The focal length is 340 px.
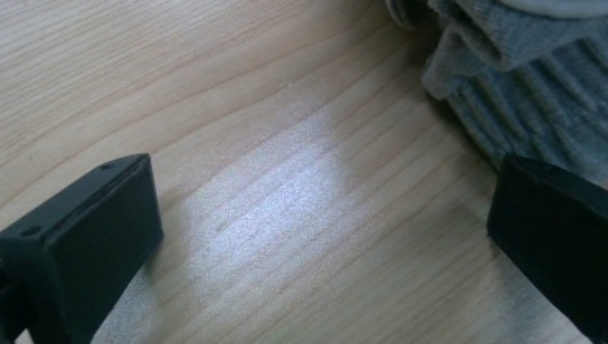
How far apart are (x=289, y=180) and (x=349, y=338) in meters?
0.05

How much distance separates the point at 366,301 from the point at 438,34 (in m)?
0.10

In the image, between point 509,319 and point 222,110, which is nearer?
point 509,319

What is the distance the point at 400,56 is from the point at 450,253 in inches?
2.79

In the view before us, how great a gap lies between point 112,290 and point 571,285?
0.09 meters

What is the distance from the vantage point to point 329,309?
0.09 meters

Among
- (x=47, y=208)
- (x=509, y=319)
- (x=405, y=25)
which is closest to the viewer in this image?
(x=47, y=208)

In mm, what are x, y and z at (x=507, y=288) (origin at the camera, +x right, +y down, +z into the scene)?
(57, 33, 93)

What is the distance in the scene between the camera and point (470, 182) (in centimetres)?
10.5

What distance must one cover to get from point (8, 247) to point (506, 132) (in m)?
0.11

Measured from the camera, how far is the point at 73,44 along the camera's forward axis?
12.3 centimetres

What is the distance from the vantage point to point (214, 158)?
0.11 metres

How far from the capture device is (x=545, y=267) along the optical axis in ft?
0.23

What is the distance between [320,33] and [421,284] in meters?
0.09

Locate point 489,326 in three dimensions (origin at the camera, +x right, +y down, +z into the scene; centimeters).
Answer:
(5.0, 4.1, 8.9)

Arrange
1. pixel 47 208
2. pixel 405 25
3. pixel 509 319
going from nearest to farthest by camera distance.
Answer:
pixel 47 208 < pixel 509 319 < pixel 405 25

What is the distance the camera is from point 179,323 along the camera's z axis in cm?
8.9

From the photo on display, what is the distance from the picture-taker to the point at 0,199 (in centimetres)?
10.1

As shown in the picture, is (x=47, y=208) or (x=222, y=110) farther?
(x=222, y=110)

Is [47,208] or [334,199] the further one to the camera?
[334,199]

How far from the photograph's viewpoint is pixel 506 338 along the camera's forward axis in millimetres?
88

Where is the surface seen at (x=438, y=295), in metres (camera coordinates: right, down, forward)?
(0.037, 0.034, 0.092)

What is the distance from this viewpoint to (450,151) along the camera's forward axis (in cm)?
10.9
